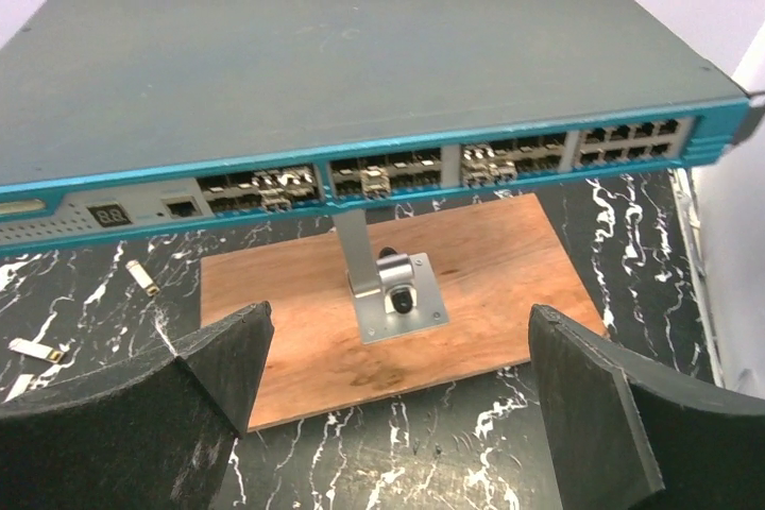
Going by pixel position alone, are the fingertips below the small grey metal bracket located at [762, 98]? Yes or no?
yes

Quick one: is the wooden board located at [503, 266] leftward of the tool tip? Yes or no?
no

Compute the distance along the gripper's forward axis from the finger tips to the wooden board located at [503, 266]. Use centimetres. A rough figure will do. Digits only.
27

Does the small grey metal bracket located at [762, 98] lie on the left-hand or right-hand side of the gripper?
right

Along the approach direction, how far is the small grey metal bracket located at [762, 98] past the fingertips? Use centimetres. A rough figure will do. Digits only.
14

